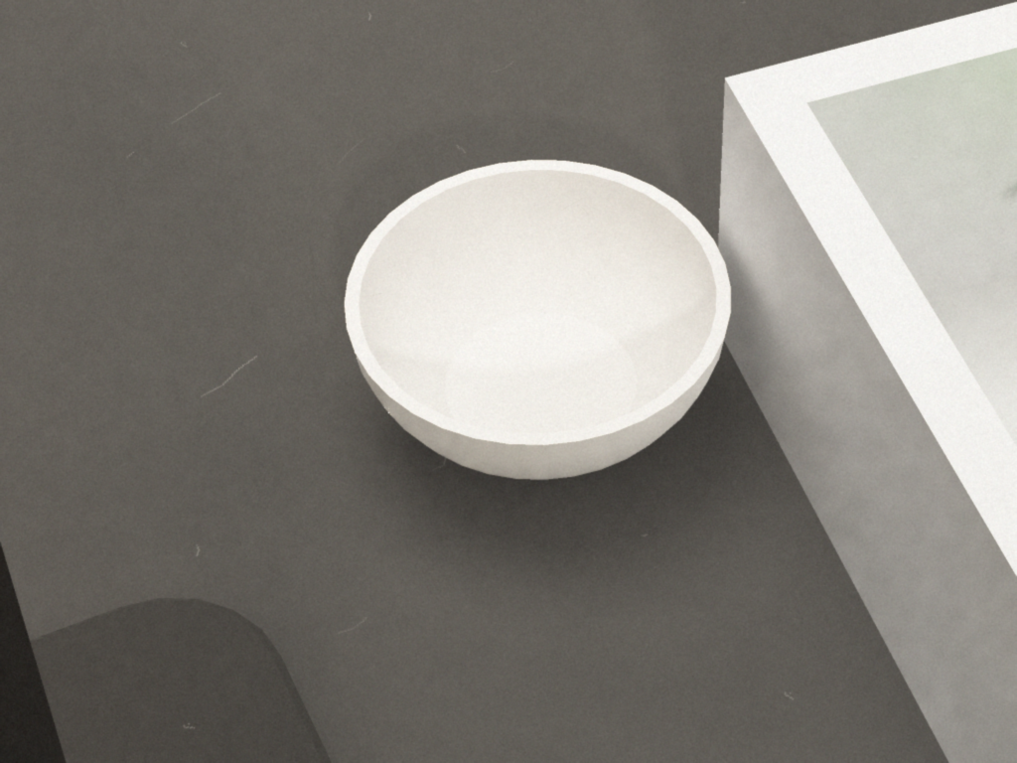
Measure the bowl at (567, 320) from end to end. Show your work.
Real span ~ 8.0 cm
Opposite edges: (346, 312), (726, 327)
Apparent span = sqrt((726 - 346)**2 + (327 - 312)**2) = 380 px
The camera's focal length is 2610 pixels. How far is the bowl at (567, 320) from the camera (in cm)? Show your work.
Distance from the camera = focal length * real span / apparent span = 2610 * 8.0 / 380 = 54.9 cm
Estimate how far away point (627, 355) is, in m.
0.581
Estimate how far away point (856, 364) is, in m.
0.503
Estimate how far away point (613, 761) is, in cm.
51.6
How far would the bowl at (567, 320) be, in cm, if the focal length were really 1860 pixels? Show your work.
Distance from the camera = focal length * real span / apparent span = 1860 * 8.0 / 380 = 39.2 cm
